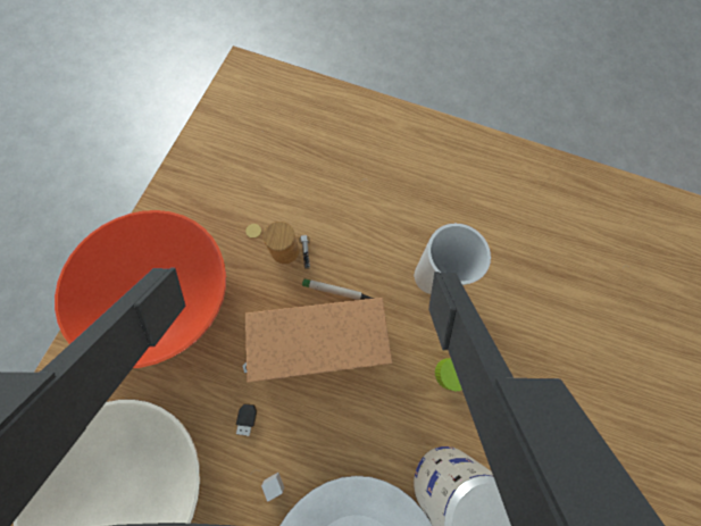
The camera sees the box at pixel (316,339) at a depth of 33 cm.
The camera sees the cup at pixel (453,256) at a depth of 40 cm.
The camera sees the pen at pixel (334,290) at a depth of 41 cm.
